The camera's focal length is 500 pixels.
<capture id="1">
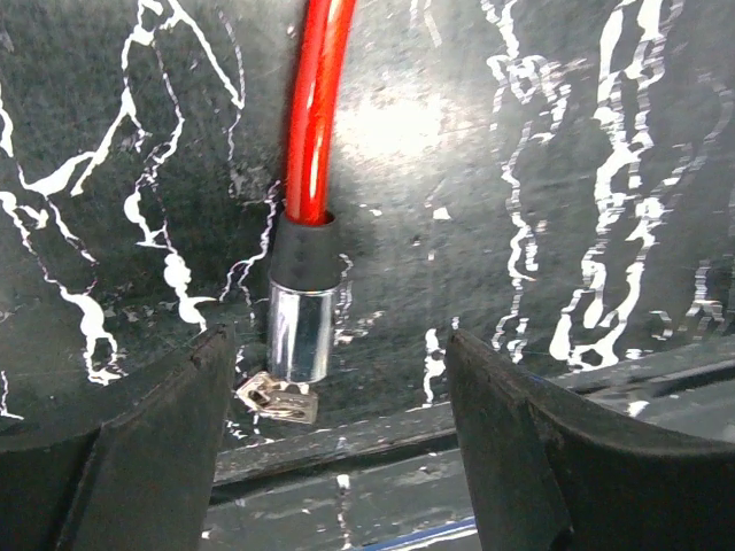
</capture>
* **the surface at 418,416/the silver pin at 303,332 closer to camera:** The silver pin at 303,332.
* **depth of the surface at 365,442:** 9.3 inches.
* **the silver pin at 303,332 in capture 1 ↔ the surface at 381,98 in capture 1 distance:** 3.2 inches.
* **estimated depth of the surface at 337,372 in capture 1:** 8.2 inches.
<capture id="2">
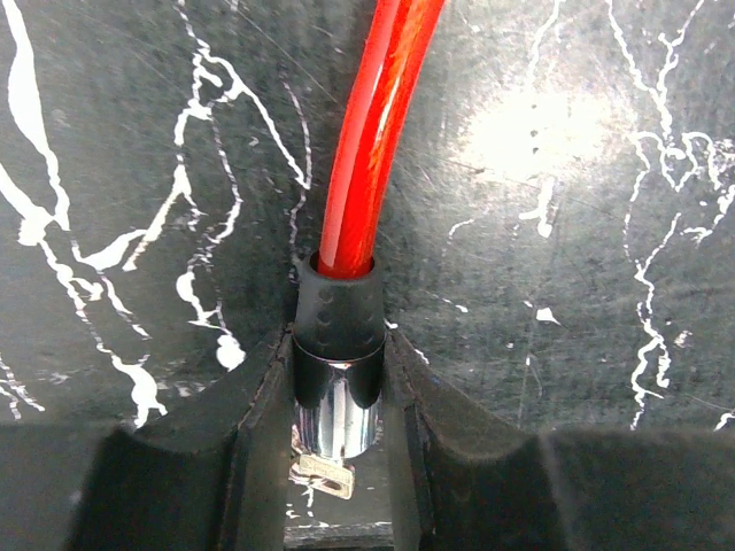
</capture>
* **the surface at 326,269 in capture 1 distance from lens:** 6.5 inches.
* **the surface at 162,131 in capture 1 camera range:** 5.8 inches.
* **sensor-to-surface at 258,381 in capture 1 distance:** 7.8 inches.
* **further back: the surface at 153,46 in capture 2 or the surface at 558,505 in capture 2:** The surface at 153,46 in capture 2.
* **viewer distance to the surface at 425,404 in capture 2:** 3.5 inches.
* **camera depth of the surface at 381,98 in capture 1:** 6.3 inches.
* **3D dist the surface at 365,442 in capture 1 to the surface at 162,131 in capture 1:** 6.4 inches.
